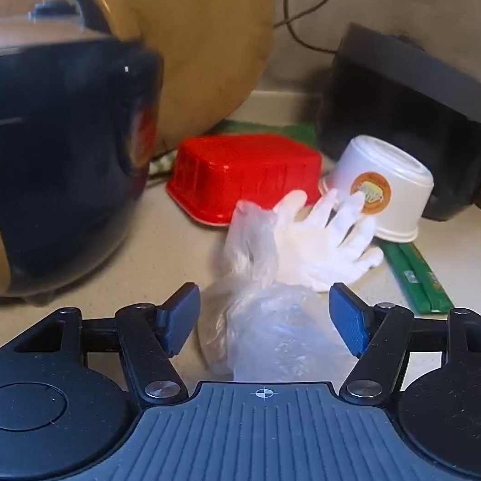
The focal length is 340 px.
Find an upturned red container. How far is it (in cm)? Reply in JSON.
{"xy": [243, 174], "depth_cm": 33.0}
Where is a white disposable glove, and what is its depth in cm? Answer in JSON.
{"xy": [321, 238], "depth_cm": 35.4}
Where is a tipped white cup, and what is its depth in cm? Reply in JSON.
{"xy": [385, 188], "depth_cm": 36.3}
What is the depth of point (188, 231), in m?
0.34
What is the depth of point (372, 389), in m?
0.06
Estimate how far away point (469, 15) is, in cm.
56.3
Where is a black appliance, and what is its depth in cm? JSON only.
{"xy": [413, 110], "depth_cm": 43.7}
